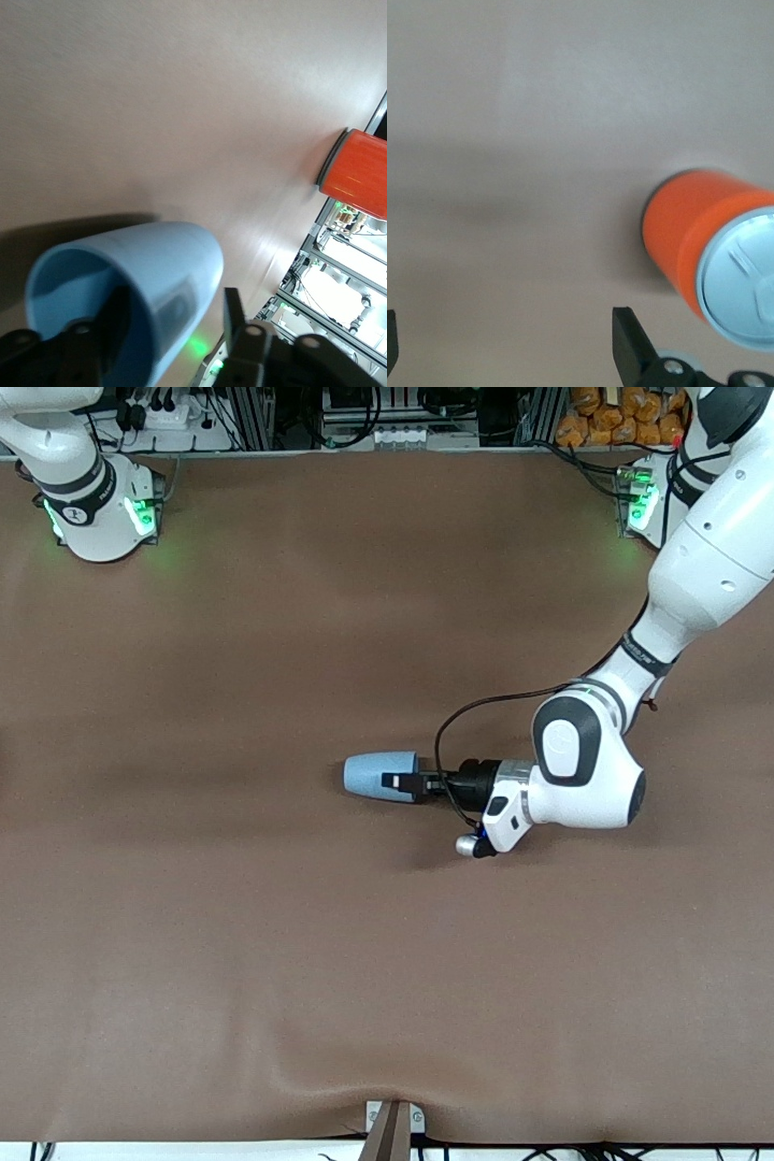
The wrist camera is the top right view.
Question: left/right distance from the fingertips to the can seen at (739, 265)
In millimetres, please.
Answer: Right 241mm

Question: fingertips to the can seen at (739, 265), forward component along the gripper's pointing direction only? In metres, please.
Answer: Around 0.222m

